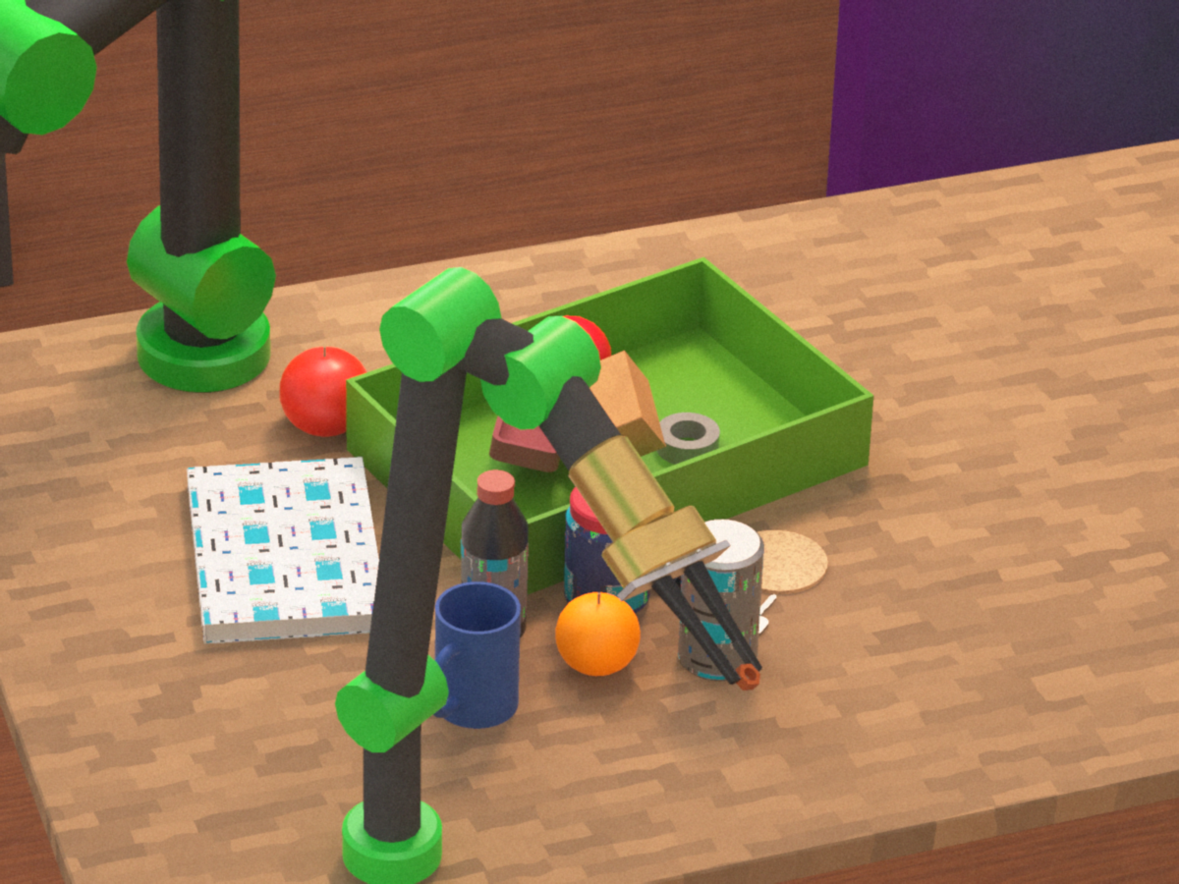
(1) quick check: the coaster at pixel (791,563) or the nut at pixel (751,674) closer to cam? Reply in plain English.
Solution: The nut is closer to the camera.
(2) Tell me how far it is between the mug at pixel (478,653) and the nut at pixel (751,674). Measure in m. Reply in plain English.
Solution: That's roughly 0.47 m.
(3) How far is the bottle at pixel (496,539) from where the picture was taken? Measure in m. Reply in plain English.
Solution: I'd say 3.37 m.
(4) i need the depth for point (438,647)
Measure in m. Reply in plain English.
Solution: Its depth is about 3.31 m.
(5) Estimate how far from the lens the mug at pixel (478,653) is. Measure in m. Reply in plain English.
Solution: Around 3.29 m.
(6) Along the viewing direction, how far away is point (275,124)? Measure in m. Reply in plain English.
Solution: The depth is 5.84 m.
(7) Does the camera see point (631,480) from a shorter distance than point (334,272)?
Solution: yep
